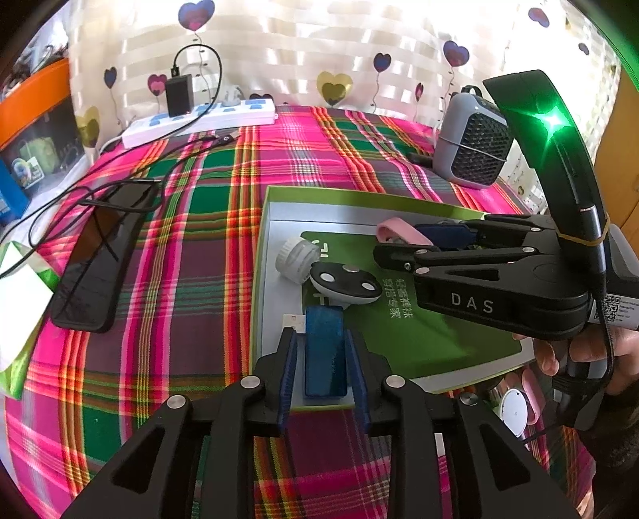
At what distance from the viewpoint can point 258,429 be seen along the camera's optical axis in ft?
0.20

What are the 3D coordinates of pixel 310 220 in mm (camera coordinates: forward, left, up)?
(197, 7, 41)

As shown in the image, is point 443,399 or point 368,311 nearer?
point 443,399

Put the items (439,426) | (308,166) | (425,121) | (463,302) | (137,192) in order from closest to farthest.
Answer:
(439,426) → (463,302) → (137,192) → (308,166) → (425,121)

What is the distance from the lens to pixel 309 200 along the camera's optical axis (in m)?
0.18

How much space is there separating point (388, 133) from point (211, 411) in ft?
1.47

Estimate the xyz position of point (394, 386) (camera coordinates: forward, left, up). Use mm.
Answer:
(72, -25, -38)

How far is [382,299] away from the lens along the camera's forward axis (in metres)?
0.17

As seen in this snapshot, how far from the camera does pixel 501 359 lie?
0.483ft

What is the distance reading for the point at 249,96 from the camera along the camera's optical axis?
361 millimetres

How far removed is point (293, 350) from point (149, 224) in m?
0.18

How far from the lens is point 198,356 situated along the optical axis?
0.13 m

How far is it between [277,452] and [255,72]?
0.51 m

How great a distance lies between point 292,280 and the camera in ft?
0.52

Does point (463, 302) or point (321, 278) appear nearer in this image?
point (463, 302)

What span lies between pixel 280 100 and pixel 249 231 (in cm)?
35.5

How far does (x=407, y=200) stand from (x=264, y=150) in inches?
7.18

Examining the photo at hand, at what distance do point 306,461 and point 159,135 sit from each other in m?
0.42

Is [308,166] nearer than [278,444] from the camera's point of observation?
No

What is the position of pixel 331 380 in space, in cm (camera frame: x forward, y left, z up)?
(11.4, -0.6, -5.4)

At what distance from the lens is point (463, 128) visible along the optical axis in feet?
0.73

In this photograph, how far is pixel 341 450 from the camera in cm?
10.8

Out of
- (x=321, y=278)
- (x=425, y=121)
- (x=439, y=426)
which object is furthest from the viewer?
(x=425, y=121)
